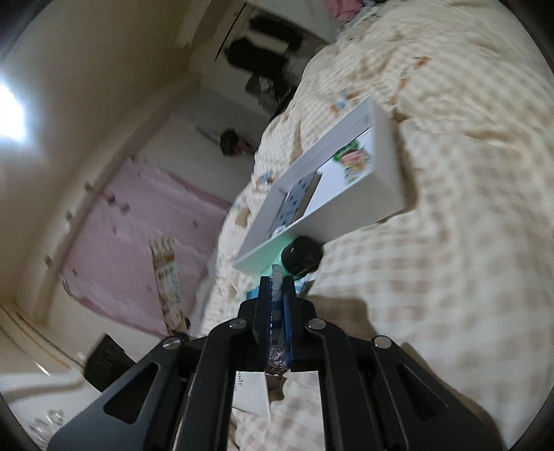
Query: What is the distance between the camera and the black cap at pixel [300, 255]? Measure in inches. Leave out the unit.
Result: 7.0
Query: Please identify which of the blue snack packet at pixel [276, 312] and the spot at [216, 205] is nearest the camera.
Result: blue snack packet at pixel [276, 312]
Query: How far into the scene is the green packet at pixel [355, 161], counting from the camera? Measure in inches. Leave out the unit.
Result: 8.2
Query: I want the one farther from the camera, the spot at [165, 219] or the spot at [380, 121].
Result: spot at [165, 219]
Query: Say the depth of the spot at [158, 197]. Measure in inches. Leave out the unit.
Result: 65.4
Query: Say the depth of the spot at [291, 189]. Measure in inches. Leave out the unit.
Result: 16.4
Query: At what distance from the camera does the spot at [444, 284] appear? Measure in inches. Leave out the unit.
Result: 3.0
Query: What's the distance from my viewpoint to the spot at [325, 227]? Measure in inches. Leave out the unit.
Result: 6.7
